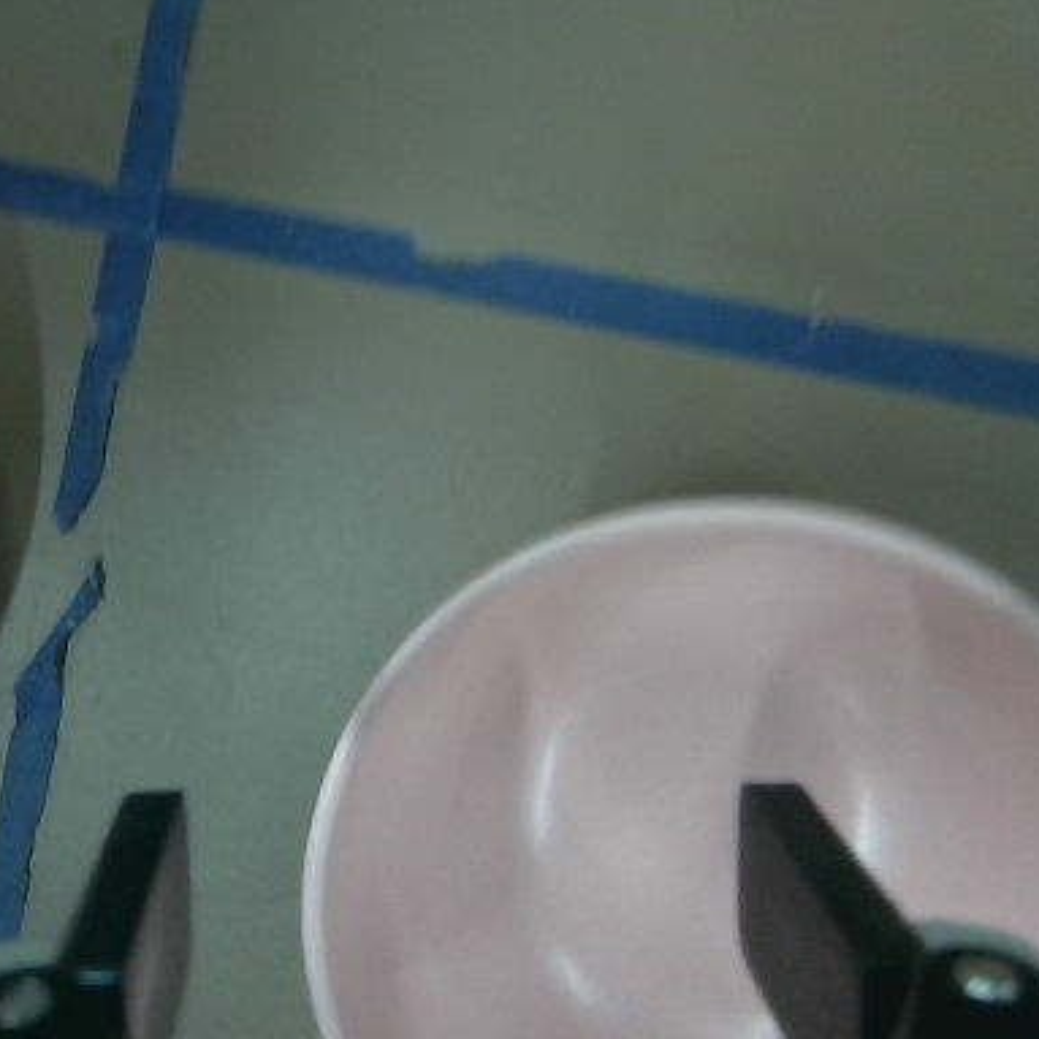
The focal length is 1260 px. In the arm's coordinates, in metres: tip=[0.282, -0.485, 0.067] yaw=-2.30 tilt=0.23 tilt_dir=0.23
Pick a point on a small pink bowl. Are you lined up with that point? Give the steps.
Small pink bowl: at (519, 850)
Spot straight below the gripper: (504, 730)
Offset right in the image ≈ 0.002 m
Offset up in the image ≈ -0.022 m
Image right, in the arm's axes = (cos(yaw), sin(yaw)) = (cos(-2.30), sin(-2.30)) = (-0.666, -0.746)
Image up, in the arm's axes = (-sin(yaw), cos(yaw)) = (0.746, -0.666)
Move = offset right × image right + offset up × image up = 0.002 × (-0.666, -0.746) + (-0.022) × (0.746, -0.666) = (-0.018, 0.013) m
New position = tip + move = (0.282, -0.485) + (-0.018, 0.013) = (0.264, -0.472) m
Distance to move = √((-0.018)² + 0.013²) = 0.022 m
Lined up (within 0.02 m)? 0.022 ≥ 0.02, so no
